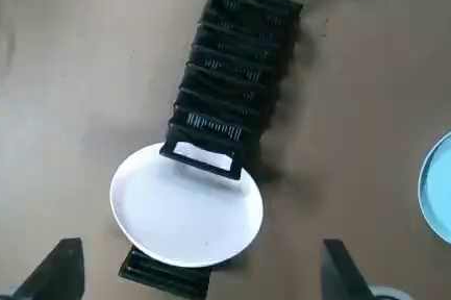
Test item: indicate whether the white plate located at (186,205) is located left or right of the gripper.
Relative to the gripper, the white plate located at (186,205) is on the left.

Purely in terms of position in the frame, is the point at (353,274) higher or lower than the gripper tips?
In the frame, the point at (353,274) appears lower than the gripper tips.

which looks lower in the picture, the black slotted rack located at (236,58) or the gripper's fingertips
The gripper's fingertips are lower in the picture.

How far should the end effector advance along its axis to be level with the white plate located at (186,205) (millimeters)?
Along where the gripper points, the separation between its tips and the white plate located at (186,205) is 332 millimeters.

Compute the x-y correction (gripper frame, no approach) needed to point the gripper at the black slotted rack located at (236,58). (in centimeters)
The sideways and vertical offset from the gripper's axis to the black slotted rack located at (236,58) is 1.9 centimeters right and 6.7 centimeters up.

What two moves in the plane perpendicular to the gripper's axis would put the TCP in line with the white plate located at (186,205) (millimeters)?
In the gripper's own frame, pointing the fingers straight at the white plate located at (186,205) calls for a shift of 43 millimeters left and 113 millimeters down.

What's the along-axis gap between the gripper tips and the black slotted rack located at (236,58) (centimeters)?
Along the gripper's pointing direction, the black slotted rack located at (236,58) lies ahead of the fingertips by 36.9 centimeters.

